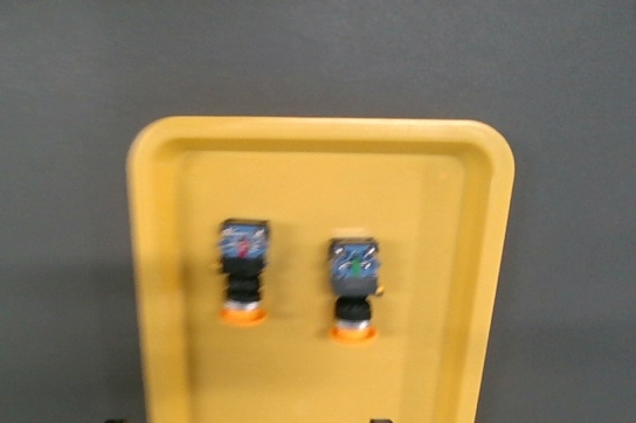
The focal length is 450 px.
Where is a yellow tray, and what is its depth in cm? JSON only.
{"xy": [260, 411], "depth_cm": 40.3}
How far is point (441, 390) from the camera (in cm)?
38.1
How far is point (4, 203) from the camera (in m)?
0.363
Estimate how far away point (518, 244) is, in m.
0.345
